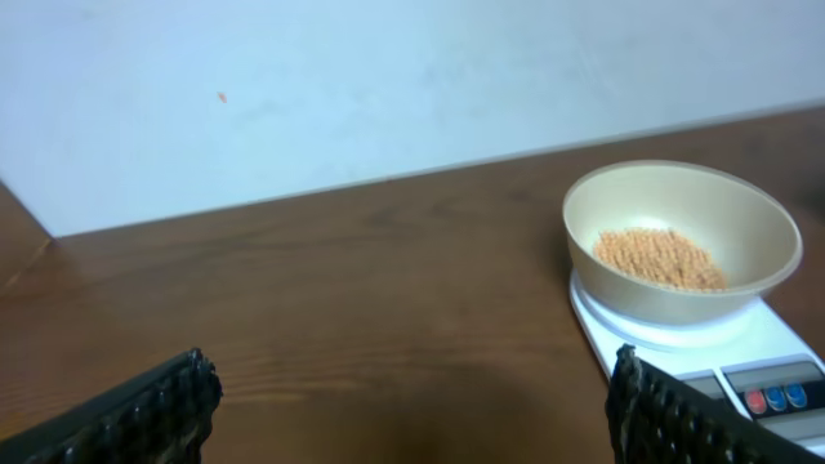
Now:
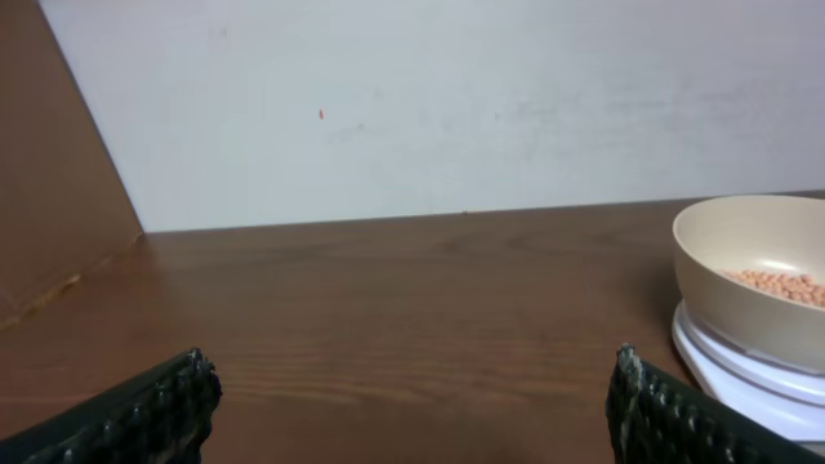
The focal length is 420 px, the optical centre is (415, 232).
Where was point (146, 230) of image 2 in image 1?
[54, 235]
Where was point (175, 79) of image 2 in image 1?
[40, 72]
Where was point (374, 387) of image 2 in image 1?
[318, 381]
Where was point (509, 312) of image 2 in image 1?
[433, 287]
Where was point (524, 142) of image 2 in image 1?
[435, 106]
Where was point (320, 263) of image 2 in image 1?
[250, 254]
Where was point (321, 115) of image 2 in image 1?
[221, 98]
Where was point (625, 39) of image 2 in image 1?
out of view
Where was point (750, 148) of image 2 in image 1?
[642, 93]
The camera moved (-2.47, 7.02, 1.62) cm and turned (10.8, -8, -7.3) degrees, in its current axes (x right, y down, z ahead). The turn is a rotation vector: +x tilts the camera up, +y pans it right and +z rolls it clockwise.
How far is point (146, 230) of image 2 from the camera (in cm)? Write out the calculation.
In image 1: (54, 235)
Lens distortion: small
Corrected for the turn = (54, 235) rotated by (-10.8, 8, 7.3) degrees = (140, 272)
Shift in y = 272 - 230 = 42 px
Pixels from centre = 272 - 232 = 40 px
Depth = (focal length * move down - pixels from centre * move ahead) / shift = (420 * 7.02 - 40 * 1.62) / 42 = (2948.4 - 64.8) / 42 = 2883.6 / 42 = 68.7 cm
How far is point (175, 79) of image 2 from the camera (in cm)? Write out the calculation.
In image 1: (40, 72)
Lens distortion: small
Corrected for the turn = (40, 72) rotated by (-10.8, 8, 7.3) degrees = (165, 133)
Shift in y = 133 - 79 = 54 px
Pixels from centre = 133 - 232 = -99 px
Depth = (focal length * move down - pixels from centre * move ahead) / shift = (420 * 7.02 - (-99) * 1.62) / 54 = (2948.4 - (-160.38)) / 54 = 3108.78 / 54 = 57.6 cm
